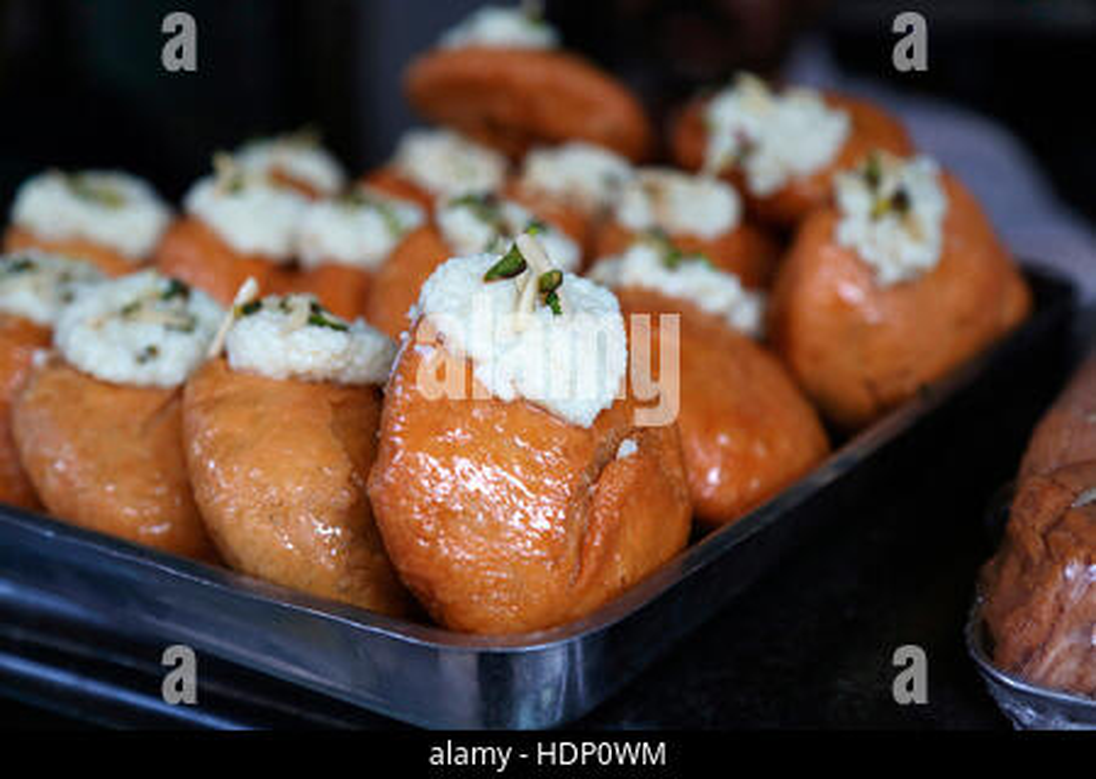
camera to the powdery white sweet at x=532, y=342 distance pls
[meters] 0.349m
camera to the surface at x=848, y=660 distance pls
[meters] 0.395m
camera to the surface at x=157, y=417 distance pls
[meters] 0.416m
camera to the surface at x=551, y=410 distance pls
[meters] 0.355m
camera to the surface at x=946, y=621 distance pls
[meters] 0.412m
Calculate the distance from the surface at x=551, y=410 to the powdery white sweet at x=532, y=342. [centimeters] 1.6cm
